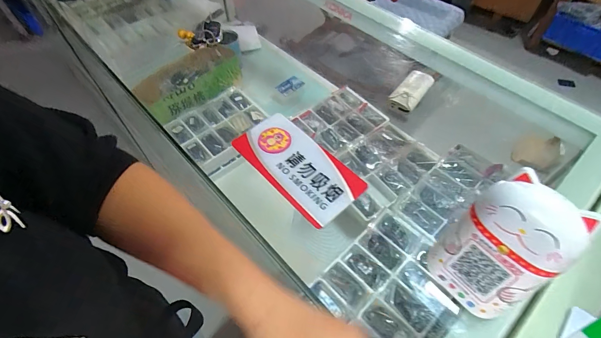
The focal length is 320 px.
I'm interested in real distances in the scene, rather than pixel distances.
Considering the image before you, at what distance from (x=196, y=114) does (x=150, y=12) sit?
37.6 cm

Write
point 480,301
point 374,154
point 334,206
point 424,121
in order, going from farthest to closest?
point 424,121 > point 374,154 > point 334,206 > point 480,301

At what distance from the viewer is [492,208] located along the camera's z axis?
0.316 metres

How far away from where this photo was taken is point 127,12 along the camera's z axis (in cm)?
94.0

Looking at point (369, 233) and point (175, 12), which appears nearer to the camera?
point (369, 233)

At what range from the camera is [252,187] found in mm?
828

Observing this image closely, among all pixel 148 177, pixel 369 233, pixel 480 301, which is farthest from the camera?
pixel 369 233

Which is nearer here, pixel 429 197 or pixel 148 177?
pixel 148 177

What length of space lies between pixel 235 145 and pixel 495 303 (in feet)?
1.279

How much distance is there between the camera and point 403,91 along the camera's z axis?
538 mm

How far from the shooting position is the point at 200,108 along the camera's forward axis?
85.9cm

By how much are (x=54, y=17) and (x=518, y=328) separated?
1.218 m

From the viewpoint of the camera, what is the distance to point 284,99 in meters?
0.971

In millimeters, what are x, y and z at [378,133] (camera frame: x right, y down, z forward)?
(197, -88, 811)

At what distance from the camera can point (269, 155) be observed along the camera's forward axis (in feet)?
1.607

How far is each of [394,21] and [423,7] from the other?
3.746ft

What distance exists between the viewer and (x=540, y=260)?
0.977ft

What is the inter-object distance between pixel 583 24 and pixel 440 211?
1.897m

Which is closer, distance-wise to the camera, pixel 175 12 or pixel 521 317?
pixel 521 317

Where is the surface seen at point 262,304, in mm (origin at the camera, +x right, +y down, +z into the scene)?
(-26, 92, 219)

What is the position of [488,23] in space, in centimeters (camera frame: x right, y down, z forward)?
(120.0, -93.1, 205.8)

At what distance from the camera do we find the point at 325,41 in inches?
69.18

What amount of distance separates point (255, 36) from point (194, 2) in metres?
0.363
